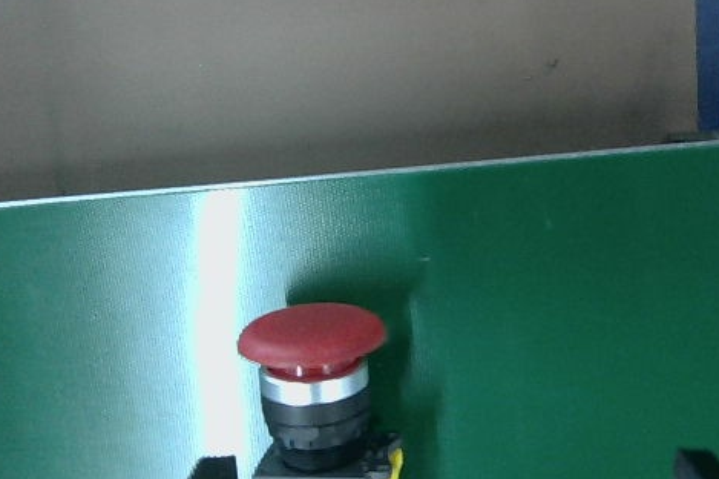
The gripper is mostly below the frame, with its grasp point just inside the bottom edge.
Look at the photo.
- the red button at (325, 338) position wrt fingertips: 3 cm left, 2 cm up and 3 cm forward
